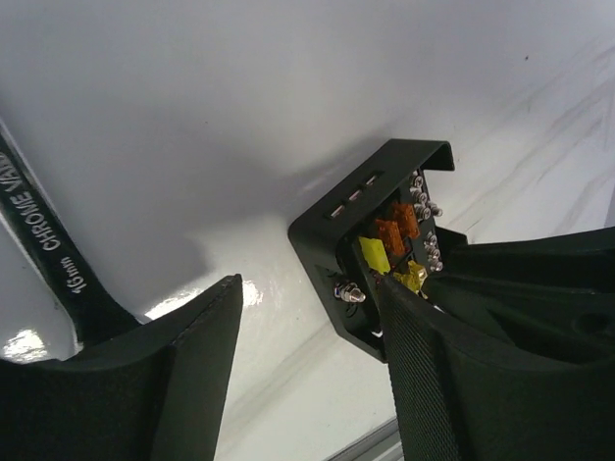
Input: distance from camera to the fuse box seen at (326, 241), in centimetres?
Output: 15.5
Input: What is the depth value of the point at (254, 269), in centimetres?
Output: 16.6
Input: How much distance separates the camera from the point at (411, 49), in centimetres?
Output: 19.5
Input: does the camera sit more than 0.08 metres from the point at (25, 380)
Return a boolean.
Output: false
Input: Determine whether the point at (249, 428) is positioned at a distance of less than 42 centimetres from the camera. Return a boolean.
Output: true
